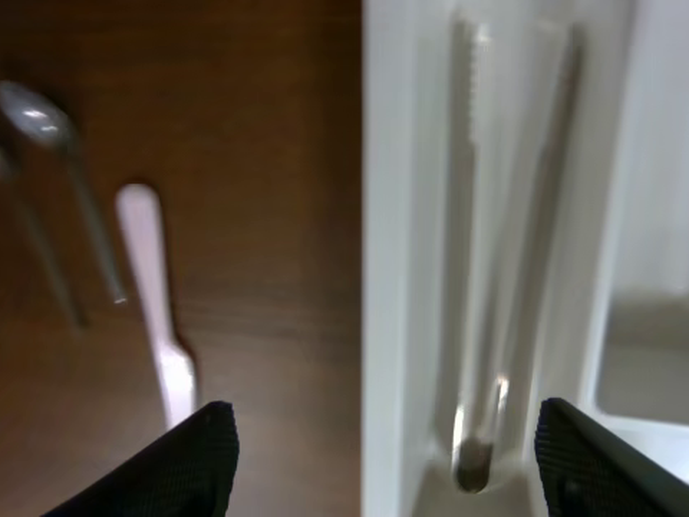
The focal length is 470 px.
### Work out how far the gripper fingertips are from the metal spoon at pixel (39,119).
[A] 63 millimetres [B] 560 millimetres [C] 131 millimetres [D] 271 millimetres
[D] 271 millimetres

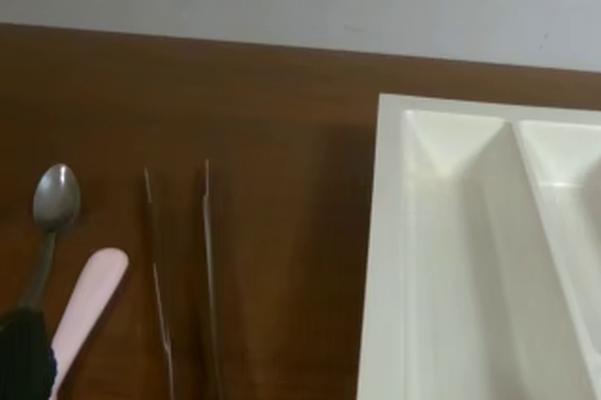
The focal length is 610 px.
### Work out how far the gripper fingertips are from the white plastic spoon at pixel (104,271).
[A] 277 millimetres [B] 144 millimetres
[A] 277 millimetres

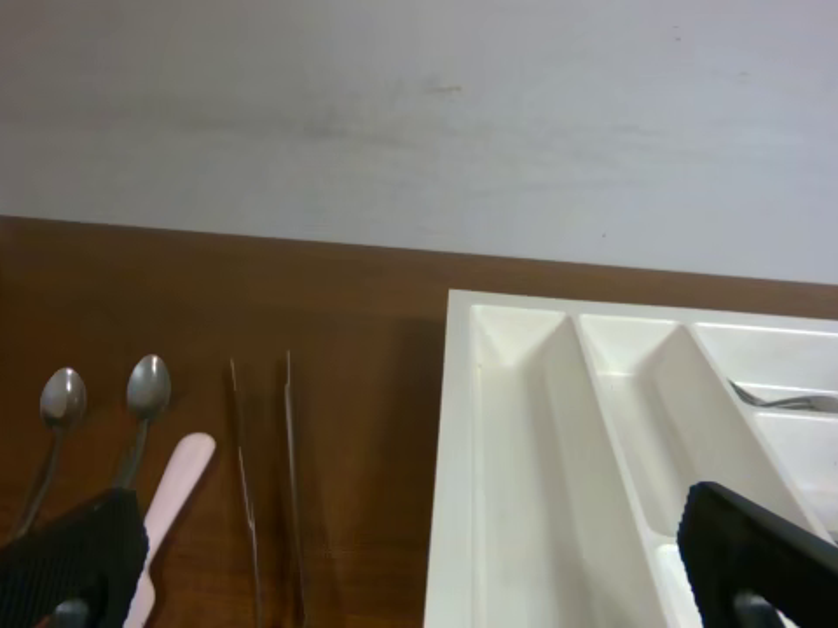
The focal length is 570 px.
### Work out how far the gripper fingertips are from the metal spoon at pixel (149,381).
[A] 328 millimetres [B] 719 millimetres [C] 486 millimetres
[A] 328 millimetres

